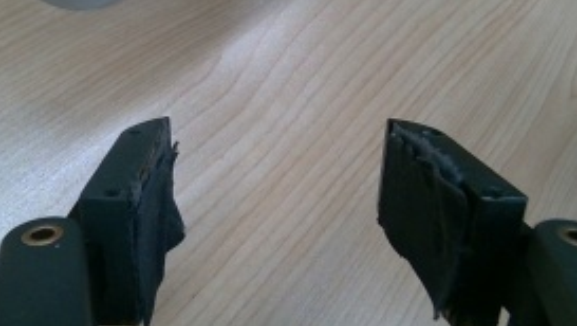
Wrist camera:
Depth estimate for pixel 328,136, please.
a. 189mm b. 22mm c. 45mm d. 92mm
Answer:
a
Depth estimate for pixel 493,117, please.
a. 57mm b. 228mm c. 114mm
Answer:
b
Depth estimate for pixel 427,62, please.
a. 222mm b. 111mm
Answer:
a
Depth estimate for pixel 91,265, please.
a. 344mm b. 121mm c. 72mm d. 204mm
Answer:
c
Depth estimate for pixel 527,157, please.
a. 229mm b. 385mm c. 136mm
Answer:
a
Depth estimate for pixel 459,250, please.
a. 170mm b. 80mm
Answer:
b
